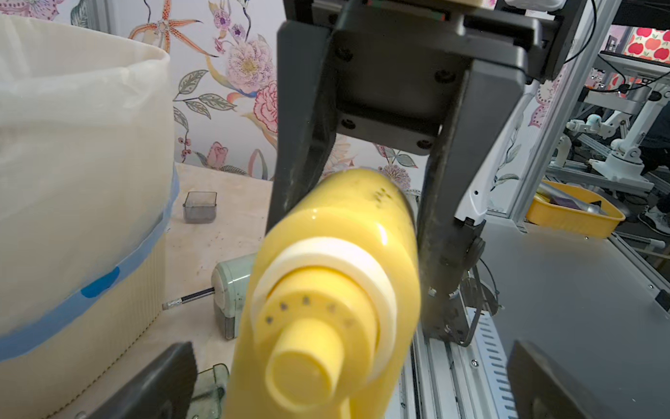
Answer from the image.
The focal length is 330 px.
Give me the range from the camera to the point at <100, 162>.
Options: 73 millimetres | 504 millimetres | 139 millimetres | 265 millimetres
265 millimetres
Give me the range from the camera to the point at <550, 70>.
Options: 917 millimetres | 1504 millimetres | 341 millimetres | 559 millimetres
341 millimetres
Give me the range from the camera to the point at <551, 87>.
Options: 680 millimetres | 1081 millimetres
680 millimetres
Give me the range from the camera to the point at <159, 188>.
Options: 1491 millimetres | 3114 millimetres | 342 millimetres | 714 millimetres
342 millimetres
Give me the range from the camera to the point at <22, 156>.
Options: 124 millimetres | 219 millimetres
219 millimetres
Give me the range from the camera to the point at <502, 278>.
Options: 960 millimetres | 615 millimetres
615 millimetres
